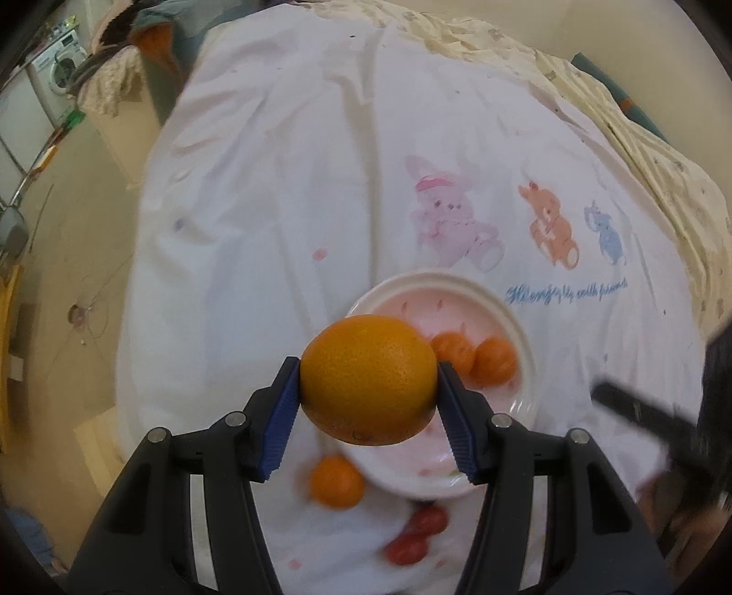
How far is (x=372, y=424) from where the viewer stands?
0.09 metres

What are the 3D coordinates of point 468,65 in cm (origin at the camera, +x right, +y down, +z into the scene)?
(25.6, -58.1, 50.9)

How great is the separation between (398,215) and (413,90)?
0.28m

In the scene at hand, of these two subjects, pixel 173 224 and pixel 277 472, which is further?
pixel 173 224

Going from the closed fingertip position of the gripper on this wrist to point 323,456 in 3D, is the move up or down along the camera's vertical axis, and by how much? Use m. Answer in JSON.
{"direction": "down", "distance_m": 0.091}

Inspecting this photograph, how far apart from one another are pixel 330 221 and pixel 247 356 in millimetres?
146

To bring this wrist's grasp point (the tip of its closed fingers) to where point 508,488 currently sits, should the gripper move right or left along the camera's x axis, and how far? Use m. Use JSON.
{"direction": "right", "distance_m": 0.032}

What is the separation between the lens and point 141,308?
0.619ft

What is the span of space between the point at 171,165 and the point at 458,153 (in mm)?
371

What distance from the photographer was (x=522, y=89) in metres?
0.52

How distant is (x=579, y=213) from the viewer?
14.11 inches

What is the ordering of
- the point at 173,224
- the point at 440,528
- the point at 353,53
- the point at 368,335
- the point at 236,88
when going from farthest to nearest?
the point at 353,53, the point at 236,88, the point at 173,224, the point at 440,528, the point at 368,335

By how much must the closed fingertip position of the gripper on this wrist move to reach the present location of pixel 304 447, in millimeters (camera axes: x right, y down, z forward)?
(-48, 83, 58)

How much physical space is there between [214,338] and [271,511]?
5.67 inches

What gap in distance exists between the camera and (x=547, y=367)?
0.25 m

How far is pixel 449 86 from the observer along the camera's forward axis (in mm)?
417

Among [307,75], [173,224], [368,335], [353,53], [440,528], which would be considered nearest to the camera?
[368,335]

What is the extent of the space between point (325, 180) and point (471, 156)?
220mm

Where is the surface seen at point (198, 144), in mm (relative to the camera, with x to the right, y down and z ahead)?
(-195, -172, 248)

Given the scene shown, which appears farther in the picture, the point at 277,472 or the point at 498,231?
the point at 498,231

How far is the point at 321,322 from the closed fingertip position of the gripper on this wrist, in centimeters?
10.5

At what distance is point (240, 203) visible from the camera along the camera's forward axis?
9.34 inches

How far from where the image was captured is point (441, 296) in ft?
0.86

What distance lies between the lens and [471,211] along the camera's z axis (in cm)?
31.2

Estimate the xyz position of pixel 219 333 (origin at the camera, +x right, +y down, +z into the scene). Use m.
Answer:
(-0.114, 0.031, 0.194)

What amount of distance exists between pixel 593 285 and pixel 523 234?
0.14 meters

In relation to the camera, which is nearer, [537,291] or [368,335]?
[368,335]
